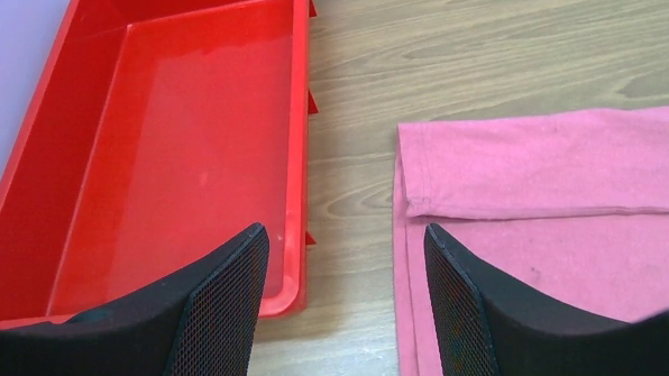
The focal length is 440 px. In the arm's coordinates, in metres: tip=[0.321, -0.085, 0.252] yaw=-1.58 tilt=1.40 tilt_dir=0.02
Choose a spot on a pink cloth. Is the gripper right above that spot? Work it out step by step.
Pink cloth: pixel (592, 204)
Going straight down, the gripper lands at: (403, 346)
Gap right in the picture: about 0.167 m
Gap up in the picture: about 0.108 m
Picture right, in the arm's axes = (cos(yaw), sin(yaw)) = (cos(-1.58), sin(-1.58)) = (-0.009, -1.000)
Picture up, in the arm's axes = (-sin(yaw), cos(yaw)) = (1.000, -0.009)
Move = gap right * picture right + gap up * picture up = 0.167 * (-0.009, -1.000) + 0.108 * (1.000, -0.009) = (0.106, -0.168) m
Goal = tip + move = (0.321, -0.085) + (0.106, -0.168) = (0.427, -0.253) m
Distance to move = sqrt(0.106^2 + (-0.168)^2) = 0.199 m
Lined up (within 0.02 m)? 0.199 >= 0.02, so no
